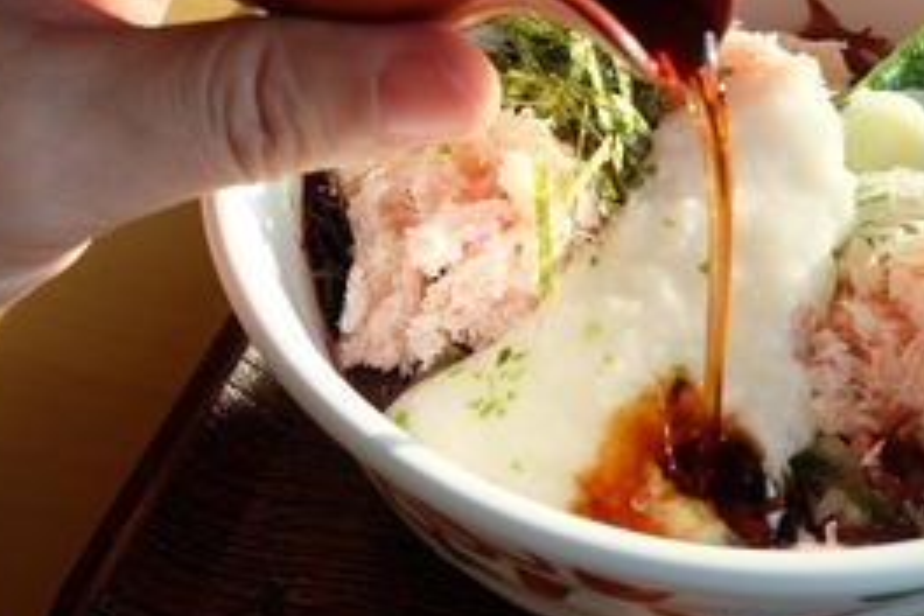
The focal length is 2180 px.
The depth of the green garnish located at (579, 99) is 36.7 centimeters.
